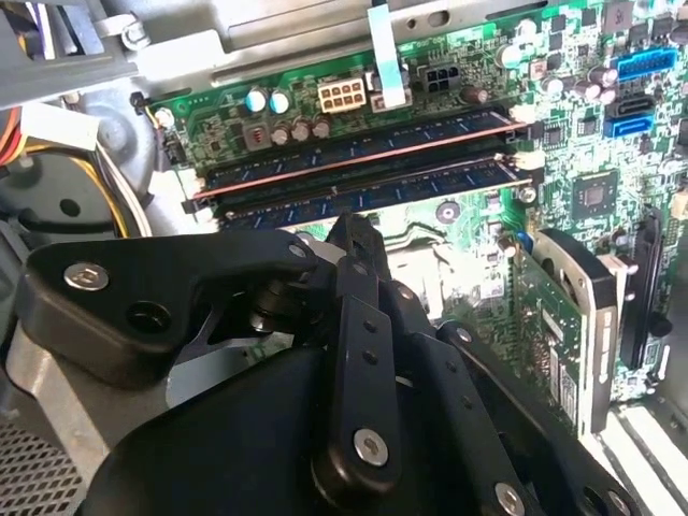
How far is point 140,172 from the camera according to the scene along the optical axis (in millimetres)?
210

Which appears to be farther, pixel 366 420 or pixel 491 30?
pixel 491 30

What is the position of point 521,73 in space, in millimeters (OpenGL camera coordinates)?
(76, 78, -180)

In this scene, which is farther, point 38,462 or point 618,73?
point 618,73

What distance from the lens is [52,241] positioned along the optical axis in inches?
8.94

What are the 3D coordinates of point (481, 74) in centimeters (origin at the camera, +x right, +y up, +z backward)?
(5.9, 7.8, -18.1)

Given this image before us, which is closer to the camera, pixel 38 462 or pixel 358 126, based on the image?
pixel 38 462

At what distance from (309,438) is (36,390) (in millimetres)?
44

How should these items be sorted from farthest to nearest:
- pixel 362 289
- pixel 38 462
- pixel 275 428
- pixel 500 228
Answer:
pixel 500 228
pixel 38 462
pixel 362 289
pixel 275 428

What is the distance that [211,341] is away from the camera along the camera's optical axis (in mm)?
98

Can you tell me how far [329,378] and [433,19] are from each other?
0.551ft

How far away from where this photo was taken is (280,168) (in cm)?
17.7

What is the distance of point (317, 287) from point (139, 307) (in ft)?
0.157

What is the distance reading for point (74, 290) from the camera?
0.213ft

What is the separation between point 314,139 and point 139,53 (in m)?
0.083

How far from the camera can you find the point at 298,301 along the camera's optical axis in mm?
109

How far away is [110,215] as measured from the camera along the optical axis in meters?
0.219

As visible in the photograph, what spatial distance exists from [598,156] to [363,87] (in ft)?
0.386

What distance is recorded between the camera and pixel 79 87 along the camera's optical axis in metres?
0.139

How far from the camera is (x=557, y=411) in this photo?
207 millimetres

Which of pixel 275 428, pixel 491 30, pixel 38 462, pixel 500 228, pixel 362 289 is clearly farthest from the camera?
pixel 500 228

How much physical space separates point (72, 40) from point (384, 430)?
198 millimetres

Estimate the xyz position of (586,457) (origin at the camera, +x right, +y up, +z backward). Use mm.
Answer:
(50, -41, -86)
